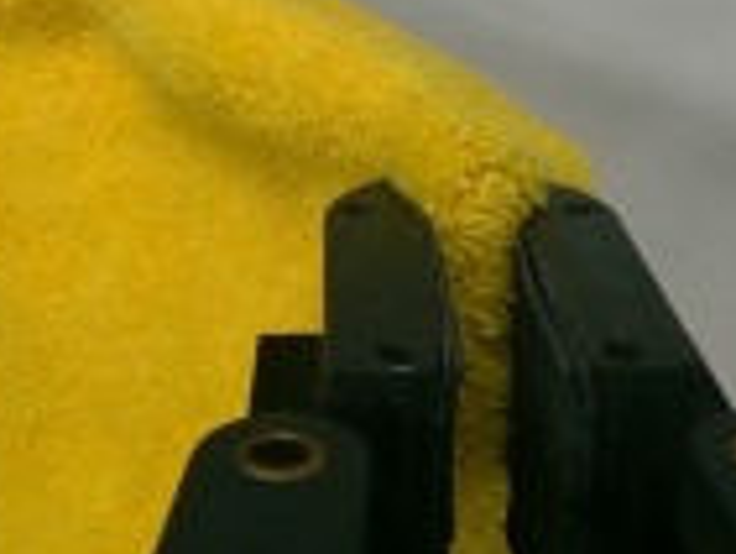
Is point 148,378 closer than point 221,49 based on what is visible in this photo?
No

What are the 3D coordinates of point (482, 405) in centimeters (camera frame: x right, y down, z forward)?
(1.0, 1.1, 10.0)

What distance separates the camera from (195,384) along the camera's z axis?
15.2 centimetres

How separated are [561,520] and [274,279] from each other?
0.067 metres

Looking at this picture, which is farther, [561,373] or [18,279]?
[18,279]

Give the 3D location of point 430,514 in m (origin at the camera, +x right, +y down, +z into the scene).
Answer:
(0.004, 0.016, 0.079)

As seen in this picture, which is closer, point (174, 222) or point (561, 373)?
point (561, 373)

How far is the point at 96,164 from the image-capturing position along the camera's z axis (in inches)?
6.40

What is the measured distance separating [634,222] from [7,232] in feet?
0.318

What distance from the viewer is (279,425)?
73 mm

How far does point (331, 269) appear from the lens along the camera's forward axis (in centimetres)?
8.9

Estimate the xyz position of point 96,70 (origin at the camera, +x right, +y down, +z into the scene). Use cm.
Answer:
(-3.9, -3.0, 16.1)

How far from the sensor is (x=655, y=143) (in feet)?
0.609

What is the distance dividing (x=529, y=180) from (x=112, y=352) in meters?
0.083

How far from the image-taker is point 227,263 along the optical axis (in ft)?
0.475

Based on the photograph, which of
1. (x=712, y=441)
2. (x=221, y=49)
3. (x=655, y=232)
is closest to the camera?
(x=712, y=441)

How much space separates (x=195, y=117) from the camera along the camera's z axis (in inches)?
5.56

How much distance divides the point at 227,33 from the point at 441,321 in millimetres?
60

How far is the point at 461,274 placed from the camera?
10.0 centimetres

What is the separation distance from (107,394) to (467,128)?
0.268 ft

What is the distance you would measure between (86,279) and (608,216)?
0.302 ft

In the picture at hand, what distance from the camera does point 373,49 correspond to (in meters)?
0.120

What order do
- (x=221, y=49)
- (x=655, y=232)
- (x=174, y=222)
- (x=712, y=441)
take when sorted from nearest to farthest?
(x=712, y=441)
(x=221, y=49)
(x=174, y=222)
(x=655, y=232)
